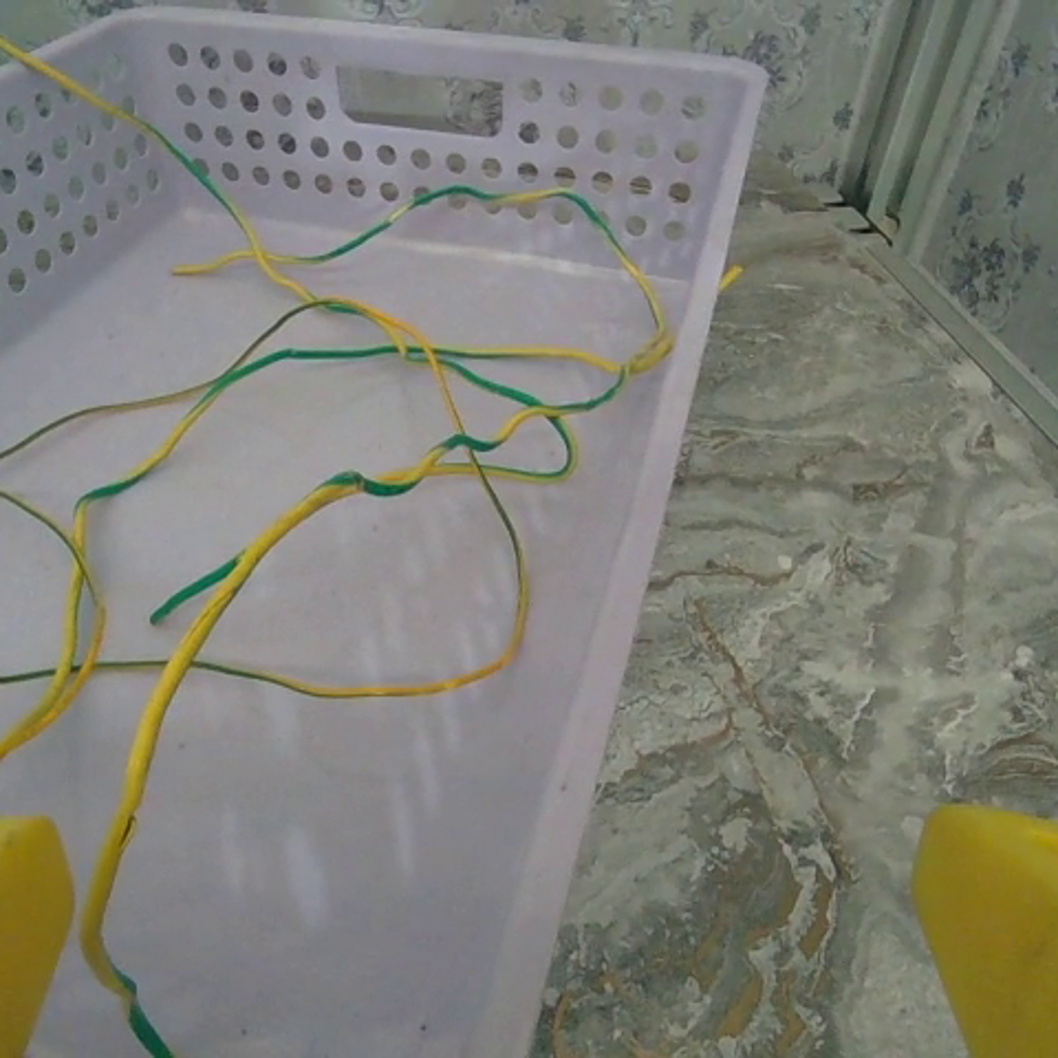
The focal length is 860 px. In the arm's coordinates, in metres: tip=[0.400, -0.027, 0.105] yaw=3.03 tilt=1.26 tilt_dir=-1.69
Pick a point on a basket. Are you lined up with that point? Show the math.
Basket: at (344, 880)
Where the gripper would land if lowered vertically: below the picture
Offset right in the picture ~ -0.031 m
Offset up in the picture ~ 0.037 m
Picture right, in the arm's axes = (cos(yaw), sin(yaw)) = (cos(3.03), sin(3.03)) = (-0.994, 0.111)
Picture up, in the arm's axes = (-sin(yaw), cos(yaw)) = (-0.111, -0.994)
Move = offset right * picture right + offset up * picture up = -0.031 * (-0.994, 0.111) + 0.037 * (-0.111, -0.994) = (0.027, -0.040) m
Goal = tip + move = (0.400, -0.027) + (0.027, -0.040) = (0.427, -0.067) m
Distance to move = sqrt(0.027**2 + (-0.040)**2) = 0.048 m
Lined up (within 0.02 m)? 0.048 >= 0.02, so no
